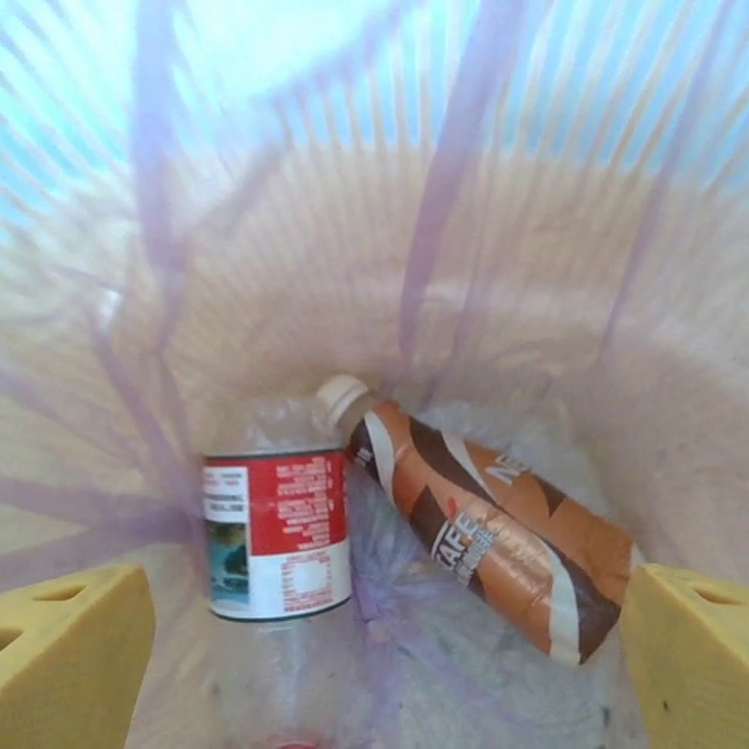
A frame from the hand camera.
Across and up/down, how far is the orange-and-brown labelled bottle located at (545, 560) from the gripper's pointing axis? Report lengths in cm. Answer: right 6.3, down 10.7
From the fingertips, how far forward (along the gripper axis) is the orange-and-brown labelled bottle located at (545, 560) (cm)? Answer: 11.8
